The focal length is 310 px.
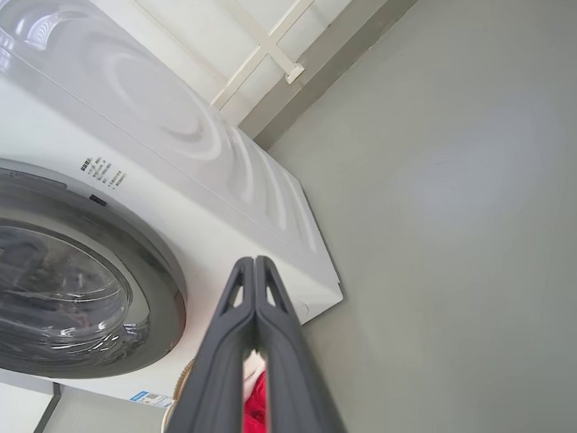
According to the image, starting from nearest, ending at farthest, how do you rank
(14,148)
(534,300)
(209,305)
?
(14,148) → (534,300) → (209,305)

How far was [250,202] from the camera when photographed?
1.854ft

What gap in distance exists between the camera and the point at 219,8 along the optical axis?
1166mm

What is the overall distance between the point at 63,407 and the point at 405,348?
6.128 feet

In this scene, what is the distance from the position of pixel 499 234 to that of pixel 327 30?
3.611ft

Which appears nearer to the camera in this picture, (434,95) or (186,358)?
(186,358)

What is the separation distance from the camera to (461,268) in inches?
21.20

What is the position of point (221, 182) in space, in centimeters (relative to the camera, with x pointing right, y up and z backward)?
(-11.6, 5.8, -52.3)

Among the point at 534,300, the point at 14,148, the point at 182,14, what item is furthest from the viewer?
the point at 182,14

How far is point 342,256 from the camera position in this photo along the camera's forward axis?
71.9cm

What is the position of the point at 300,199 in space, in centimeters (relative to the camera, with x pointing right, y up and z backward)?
(2.7, 4.6, -85.3)

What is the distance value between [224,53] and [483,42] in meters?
0.878

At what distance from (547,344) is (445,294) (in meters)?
0.141

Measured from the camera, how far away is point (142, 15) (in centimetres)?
111.7

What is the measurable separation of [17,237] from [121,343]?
0.837ft

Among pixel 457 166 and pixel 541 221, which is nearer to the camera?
pixel 541 221

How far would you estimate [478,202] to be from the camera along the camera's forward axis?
0.583m

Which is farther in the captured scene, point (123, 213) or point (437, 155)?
point (437, 155)

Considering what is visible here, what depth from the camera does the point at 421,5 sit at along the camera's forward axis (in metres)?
1.056

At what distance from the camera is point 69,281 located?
20.03 inches

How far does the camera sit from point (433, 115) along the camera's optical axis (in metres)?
0.770

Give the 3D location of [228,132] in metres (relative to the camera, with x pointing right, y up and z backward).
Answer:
(-0.145, 0.198, -0.738)

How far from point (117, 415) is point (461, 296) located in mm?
1194
